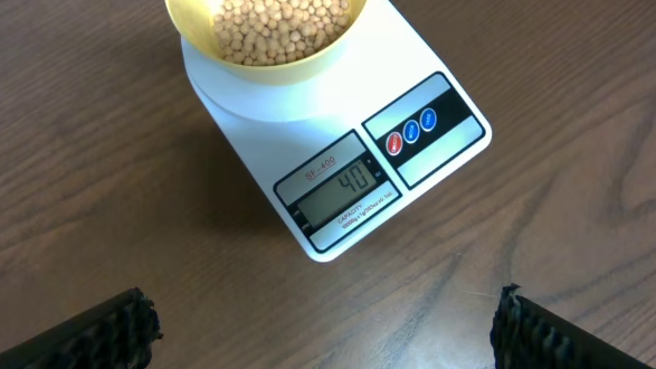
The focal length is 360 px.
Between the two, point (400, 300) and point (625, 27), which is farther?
point (625, 27)

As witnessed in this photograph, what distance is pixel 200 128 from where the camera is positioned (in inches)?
10.76

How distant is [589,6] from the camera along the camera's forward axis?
0.28 meters

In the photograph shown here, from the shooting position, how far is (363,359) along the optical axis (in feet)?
0.77

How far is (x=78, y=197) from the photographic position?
0.27 m

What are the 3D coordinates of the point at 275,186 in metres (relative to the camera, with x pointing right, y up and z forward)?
(-0.034, -0.001, 0.239)

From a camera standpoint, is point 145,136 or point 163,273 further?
point 145,136

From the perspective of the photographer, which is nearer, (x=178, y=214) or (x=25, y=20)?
(x=178, y=214)

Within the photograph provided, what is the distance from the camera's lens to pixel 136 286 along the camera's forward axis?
0.822ft

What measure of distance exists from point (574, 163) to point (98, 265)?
0.34m

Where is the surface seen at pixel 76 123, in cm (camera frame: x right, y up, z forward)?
(-19.5, 4.7, 27.9)

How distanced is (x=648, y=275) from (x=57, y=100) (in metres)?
0.45

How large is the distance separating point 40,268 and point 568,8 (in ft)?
1.44

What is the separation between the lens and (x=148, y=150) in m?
0.27

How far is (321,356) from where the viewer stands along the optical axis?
0.773 feet

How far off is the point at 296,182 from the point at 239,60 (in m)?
0.08

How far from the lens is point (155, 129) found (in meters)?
0.28

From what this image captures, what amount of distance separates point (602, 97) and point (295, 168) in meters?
0.23

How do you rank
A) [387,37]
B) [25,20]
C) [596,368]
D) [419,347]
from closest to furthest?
[596,368], [419,347], [387,37], [25,20]

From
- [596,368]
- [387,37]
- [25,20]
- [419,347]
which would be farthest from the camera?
[25,20]

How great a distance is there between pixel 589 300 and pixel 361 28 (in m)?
0.24

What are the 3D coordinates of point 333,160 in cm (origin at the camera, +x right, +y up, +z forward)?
(0.4, 1.6, 24.2)

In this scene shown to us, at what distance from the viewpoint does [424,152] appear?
0.803 feet
